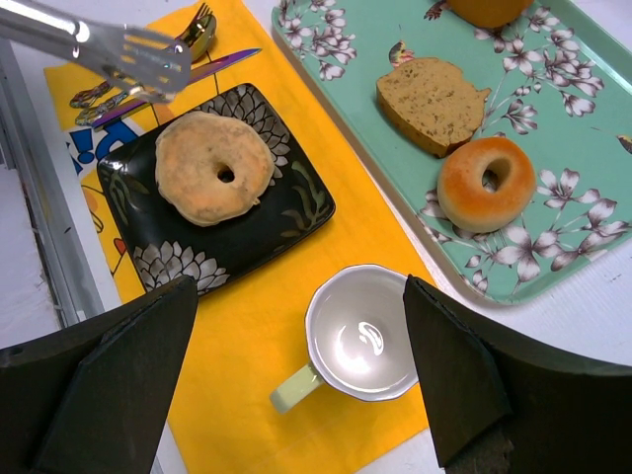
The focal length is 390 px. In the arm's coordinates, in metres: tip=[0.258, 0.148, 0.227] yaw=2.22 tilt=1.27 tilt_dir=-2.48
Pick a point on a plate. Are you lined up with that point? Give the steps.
Plate: pixel (286, 212)
Going straight down, the gripper lands at: (312, 329)
Error right in the picture: about -0.032 m
Error up in the picture: about 0.130 m
Picture right, in the arm's axes = (cos(yaw), sin(yaw)) = (cos(2.22), sin(2.22)) = (-0.605, 0.797)
Picture up, in the arm's axes = (-sin(yaw), cos(yaw)) = (-0.797, -0.605)
Move = error right * picture right + error up * picture up = -0.032 * (-0.605, 0.797) + 0.130 * (-0.797, -0.605) = (-0.084, -0.104) m
Target = tip + move = (0.258, 0.148) + (-0.084, -0.104) = (0.174, 0.044) m
Length of the move = sqrt((-0.084)^2 + (-0.104)^2) = 0.134 m
Lined up (within 0.02 m)? 0.134 >= 0.02, so no
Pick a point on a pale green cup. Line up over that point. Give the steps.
Pale green cup: pixel (360, 331)
Going straight down, the gripper lands at: (312, 329)
Error right in the picture: about 0.036 m
Error up in the picture: about 0.015 m
Picture right, in the arm's axes = (cos(yaw), sin(yaw)) = (cos(2.22), sin(2.22)) = (-0.605, 0.797)
Picture up, in the arm's axes = (-sin(yaw), cos(yaw)) = (-0.797, -0.605)
Move = error right * picture right + error up * picture up = 0.036 * (-0.605, 0.797) + 0.015 * (-0.797, -0.605) = (-0.034, 0.020) m
Target = tip + move = (0.258, 0.148) + (-0.034, 0.020) = (0.224, 0.168) m
Length of the move = sqrt((-0.034)^2 + 0.020^2) = 0.039 m
Lined up before moving (within 0.02 m)? 0.039 >= 0.02, so no
